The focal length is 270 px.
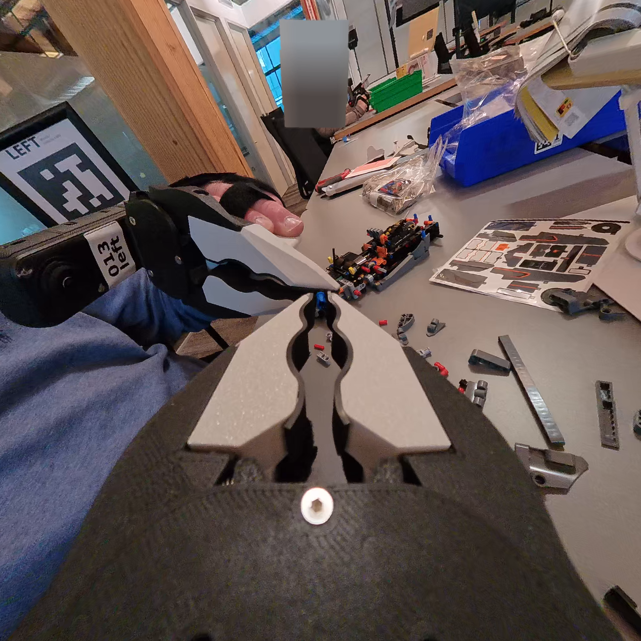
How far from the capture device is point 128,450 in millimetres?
62

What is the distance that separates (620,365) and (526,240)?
0.198m

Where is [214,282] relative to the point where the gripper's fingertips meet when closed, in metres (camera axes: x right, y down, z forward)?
(-0.074, -0.011, 0.034)

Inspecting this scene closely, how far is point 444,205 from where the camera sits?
508 mm

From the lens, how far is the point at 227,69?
395.7 centimetres

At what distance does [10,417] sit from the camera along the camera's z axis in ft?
0.791

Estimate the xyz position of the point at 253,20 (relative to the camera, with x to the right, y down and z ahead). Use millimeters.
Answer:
(-1187, -5344, 4791)

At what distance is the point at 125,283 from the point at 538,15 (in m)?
5.466

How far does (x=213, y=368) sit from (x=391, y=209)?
579mm

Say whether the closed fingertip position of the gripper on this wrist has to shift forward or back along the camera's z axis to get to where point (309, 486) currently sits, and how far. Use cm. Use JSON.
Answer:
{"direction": "back", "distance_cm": 10.0}

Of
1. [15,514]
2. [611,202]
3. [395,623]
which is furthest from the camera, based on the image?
[611,202]

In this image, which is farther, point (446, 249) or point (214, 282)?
point (446, 249)

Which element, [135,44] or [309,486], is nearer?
[309,486]

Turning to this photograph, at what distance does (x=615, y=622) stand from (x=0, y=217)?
3266 millimetres

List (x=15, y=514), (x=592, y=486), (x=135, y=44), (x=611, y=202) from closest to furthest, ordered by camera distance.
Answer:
(x=592, y=486), (x=15, y=514), (x=611, y=202), (x=135, y=44)

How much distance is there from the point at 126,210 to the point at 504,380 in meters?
0.322

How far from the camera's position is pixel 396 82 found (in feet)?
5.071

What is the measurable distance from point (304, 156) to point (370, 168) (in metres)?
0.436

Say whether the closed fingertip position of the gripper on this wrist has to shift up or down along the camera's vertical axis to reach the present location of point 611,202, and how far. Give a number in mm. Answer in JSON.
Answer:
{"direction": "up", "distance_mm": 134}

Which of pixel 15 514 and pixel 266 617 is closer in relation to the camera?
pixel 266 617

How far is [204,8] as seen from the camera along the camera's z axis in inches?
140.32

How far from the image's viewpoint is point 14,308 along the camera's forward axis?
0.141m

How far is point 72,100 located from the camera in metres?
2.588

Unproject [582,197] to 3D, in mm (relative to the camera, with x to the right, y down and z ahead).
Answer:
(358, -167, 367)

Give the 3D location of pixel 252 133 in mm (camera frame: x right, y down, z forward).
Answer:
(-1065, -2927, 4214)

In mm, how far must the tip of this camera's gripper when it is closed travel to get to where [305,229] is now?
615

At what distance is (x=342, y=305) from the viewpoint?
118mm
